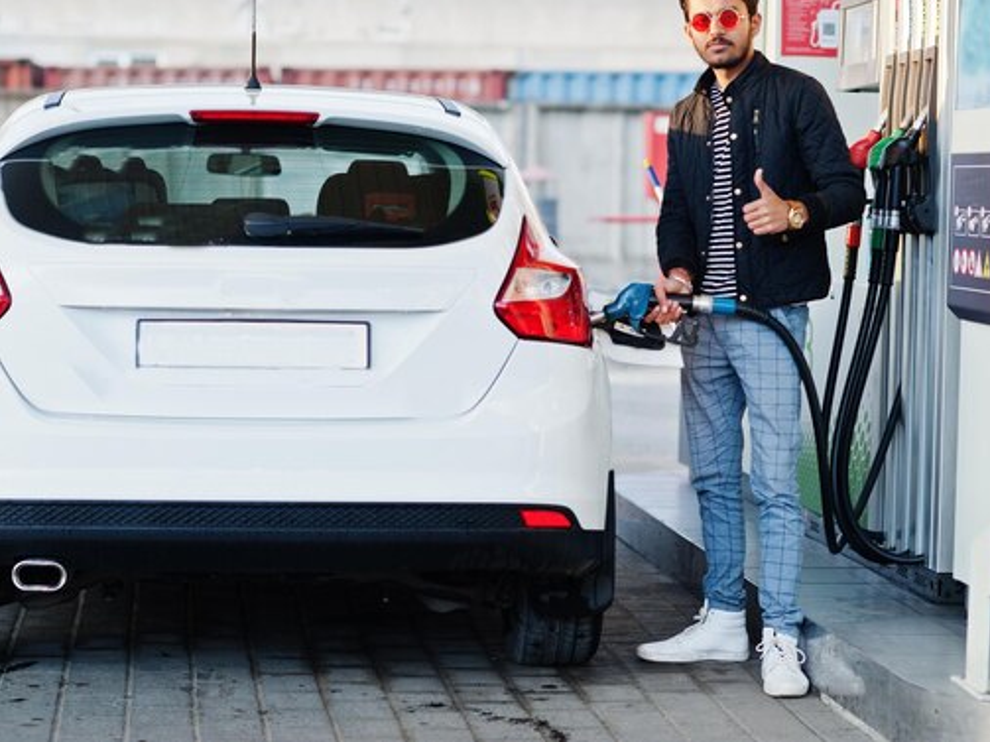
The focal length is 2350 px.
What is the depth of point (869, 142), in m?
6.715
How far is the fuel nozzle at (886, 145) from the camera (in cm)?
643.2
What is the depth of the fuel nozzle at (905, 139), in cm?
633.2
